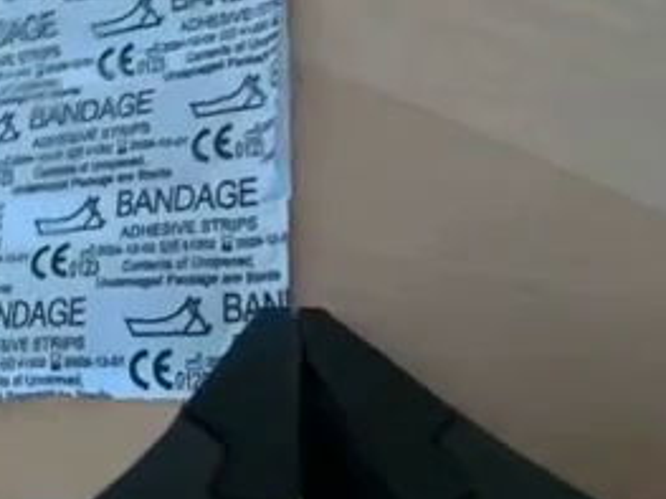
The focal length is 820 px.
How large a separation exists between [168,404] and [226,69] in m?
0.051

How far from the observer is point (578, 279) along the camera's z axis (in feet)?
0.347

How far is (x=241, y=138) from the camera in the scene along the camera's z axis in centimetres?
12.2

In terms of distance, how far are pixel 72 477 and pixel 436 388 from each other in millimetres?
54

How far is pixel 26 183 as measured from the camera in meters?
0.131

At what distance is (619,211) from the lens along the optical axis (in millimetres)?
106

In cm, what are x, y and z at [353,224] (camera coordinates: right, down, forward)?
(0.2, -0.4, 11.5)

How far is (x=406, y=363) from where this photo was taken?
0.109 meters

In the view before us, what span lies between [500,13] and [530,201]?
27 mm

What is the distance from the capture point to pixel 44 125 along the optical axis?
133mm

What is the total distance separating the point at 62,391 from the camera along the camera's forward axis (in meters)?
0.120

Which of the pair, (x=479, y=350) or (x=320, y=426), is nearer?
(x=320, y=426)

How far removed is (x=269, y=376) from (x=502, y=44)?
59mm

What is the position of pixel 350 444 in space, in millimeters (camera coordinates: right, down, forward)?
(1, 18, 76)

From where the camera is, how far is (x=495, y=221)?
4.32 inches

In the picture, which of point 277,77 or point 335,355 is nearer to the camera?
point 335,355

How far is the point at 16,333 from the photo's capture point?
0.125 meters

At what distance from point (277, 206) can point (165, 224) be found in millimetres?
18

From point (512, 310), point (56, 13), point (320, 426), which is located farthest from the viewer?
point (56, 13)

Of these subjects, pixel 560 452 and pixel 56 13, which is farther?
pixel 56 13

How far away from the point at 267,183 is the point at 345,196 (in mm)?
12

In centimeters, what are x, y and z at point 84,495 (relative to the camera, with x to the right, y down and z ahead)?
(-3.6, 3.6, 11.7)

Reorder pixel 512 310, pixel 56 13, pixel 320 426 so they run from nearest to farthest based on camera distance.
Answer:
pixel 320 426 → pixel 512 310 → pixel 56 13
